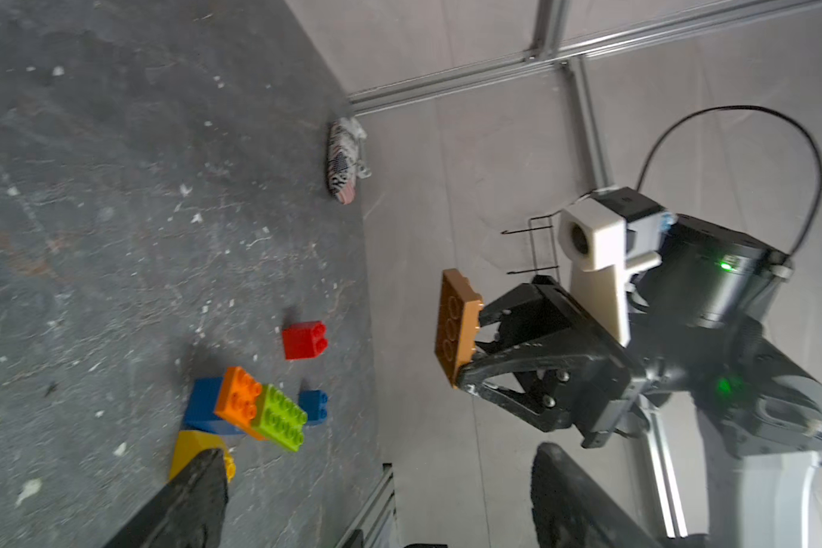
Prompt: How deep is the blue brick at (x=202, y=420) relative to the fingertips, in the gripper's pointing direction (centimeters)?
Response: Around 14.7 cm forward.

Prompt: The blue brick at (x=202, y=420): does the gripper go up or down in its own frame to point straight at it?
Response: To aim directly at the blue brick at (x=202, y=420), the end effector must shift, in its own frame, down.

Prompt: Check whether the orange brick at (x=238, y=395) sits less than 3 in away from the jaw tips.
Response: No

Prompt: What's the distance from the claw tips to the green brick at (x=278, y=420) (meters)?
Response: Around 0.245 m, I'd say.

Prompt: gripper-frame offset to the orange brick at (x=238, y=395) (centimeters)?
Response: The gripper should go 9.8 cm left, 12.9 cm down and 14.8 cm forward.

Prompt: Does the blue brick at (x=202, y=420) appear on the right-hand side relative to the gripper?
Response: No

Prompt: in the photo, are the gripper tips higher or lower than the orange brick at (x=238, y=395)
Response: In the photo, the gripper tips appear lower than the orange brick at (x=238, y=395).

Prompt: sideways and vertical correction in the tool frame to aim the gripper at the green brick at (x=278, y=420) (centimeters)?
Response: Aligning the claw with the green brick at (x=278, y=420) in the end effector's frame takes 7.7 cm left and 16.8 cm down.

